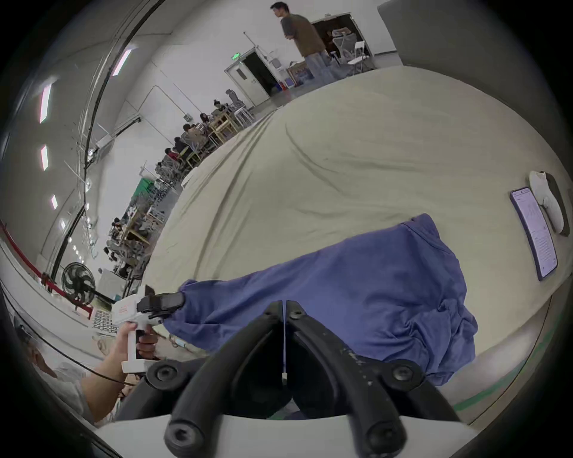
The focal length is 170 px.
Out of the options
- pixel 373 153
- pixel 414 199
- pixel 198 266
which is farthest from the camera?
pixel 198 266

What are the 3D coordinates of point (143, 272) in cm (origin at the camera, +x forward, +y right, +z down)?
(85.4, -97.3, 29.6)

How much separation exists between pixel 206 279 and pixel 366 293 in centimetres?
38.9

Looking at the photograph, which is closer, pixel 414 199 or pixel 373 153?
pixel 414 199

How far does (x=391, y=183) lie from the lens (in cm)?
26.8

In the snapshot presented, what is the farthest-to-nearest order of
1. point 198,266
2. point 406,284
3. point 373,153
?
1. point 198,266
2. point 373,153
3. point 406,284

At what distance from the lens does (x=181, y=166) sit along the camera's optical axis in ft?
16.366

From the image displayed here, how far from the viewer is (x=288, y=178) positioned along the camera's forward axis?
1.464ft

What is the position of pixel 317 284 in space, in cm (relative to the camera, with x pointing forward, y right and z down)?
(24.5, 4.7, 8.4)

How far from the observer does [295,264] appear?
11.34 inches

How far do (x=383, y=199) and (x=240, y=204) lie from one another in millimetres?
402

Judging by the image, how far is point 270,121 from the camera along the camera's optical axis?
2.981 feet

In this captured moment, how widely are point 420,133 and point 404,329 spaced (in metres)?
0.418

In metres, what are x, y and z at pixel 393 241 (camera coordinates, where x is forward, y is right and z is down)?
(0.200, 0.145, 0.016)

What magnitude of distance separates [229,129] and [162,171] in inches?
126.24

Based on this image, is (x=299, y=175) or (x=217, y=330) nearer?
(x=217, y=330)

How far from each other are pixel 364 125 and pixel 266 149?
404 millimetres

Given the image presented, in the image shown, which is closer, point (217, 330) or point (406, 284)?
point (406, 284)

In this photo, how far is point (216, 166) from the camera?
966 millimetres

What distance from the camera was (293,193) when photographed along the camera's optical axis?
40.0 centimetres

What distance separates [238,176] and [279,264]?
1.545 feet

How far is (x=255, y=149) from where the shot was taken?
2.386 ft

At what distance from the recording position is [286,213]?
1.231 feet
